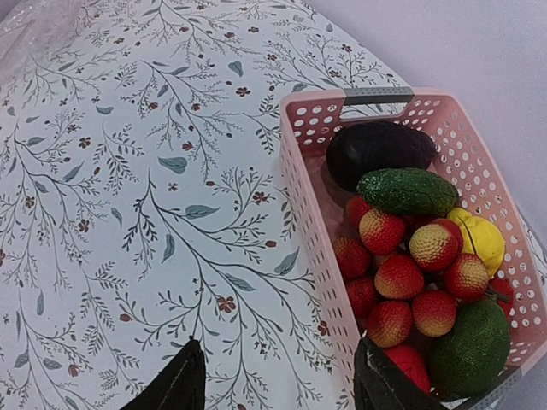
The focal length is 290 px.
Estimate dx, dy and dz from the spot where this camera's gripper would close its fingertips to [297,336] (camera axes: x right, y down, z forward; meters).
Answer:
(0.019, 0.064, 0.143)

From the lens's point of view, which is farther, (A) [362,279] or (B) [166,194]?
(B) [166,194]

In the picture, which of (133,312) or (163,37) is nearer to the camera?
(133,312)

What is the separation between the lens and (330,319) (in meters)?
0.227

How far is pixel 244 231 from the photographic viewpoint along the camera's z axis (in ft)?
0.882

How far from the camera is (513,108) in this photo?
0.927 feet

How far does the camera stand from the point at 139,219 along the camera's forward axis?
0.856 feet

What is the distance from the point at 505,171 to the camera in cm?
33.9

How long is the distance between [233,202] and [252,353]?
140 mm

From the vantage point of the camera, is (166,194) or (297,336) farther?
(166,194)

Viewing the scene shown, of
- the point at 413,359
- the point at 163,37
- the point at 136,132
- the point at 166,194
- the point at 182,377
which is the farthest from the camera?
the point at 163,37

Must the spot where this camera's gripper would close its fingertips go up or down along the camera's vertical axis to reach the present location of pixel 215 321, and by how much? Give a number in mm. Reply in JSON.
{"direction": "down", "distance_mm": 50}

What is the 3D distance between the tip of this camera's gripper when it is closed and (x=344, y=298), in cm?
9.0

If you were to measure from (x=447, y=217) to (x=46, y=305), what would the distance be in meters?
0.399

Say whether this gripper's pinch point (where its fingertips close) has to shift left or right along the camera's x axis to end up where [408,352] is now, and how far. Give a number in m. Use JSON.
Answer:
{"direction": "right", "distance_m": 0.101}

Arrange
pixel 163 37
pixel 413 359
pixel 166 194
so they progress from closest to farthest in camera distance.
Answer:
pixel 413 359 < pixel 166 194 < pixel 163 37

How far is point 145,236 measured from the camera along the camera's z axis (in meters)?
0.255

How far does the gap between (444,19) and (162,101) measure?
38.5cm

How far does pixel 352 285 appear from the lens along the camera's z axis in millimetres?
230

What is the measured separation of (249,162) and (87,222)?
18.0 centimetres

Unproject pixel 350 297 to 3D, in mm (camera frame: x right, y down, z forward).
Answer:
(62, 77, 224)

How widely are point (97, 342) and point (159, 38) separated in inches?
16.01

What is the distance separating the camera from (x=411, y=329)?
0.194 metres

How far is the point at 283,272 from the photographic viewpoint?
258 millimetres

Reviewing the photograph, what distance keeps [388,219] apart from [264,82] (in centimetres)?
23.4

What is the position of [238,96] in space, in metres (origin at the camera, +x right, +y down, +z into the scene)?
(-0.044, -0.129, 0.333)

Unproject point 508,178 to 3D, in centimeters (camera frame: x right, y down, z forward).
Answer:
(35.1, -3.8, 34.0)
